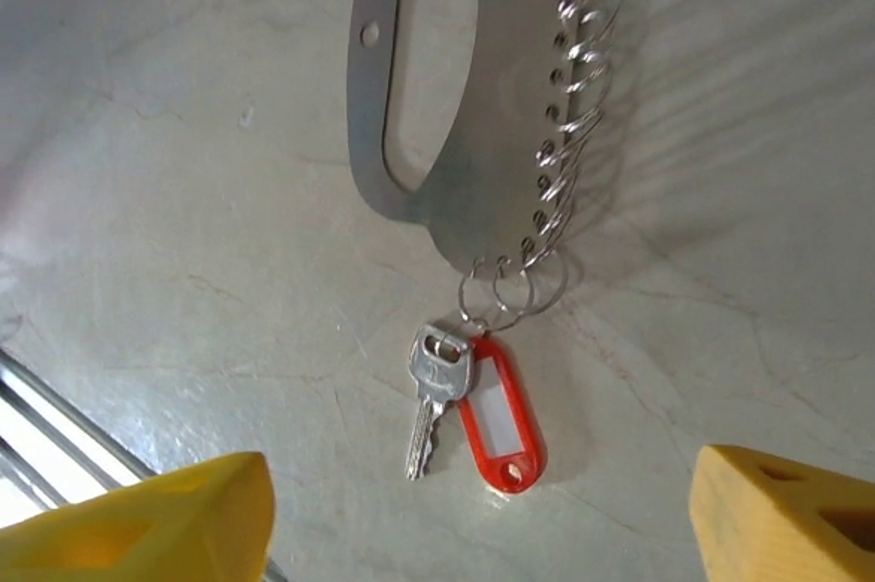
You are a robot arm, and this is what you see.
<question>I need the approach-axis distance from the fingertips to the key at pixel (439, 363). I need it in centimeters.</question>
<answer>about 8.8 cm</answer>
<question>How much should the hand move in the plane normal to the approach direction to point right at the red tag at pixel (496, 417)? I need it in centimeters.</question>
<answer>0.6 cm right, then 5.1 cm down</answer>
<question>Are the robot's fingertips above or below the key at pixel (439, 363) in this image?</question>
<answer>below</answer>
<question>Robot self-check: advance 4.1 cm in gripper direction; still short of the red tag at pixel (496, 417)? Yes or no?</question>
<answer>yes</answer>
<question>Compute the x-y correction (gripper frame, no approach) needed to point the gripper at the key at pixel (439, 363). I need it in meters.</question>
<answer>0.012 m left, then 0.041 m down</answer>
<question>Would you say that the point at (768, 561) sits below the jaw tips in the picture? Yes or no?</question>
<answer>yes</answer>
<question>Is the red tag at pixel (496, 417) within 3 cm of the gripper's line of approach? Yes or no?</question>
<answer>no</answer>
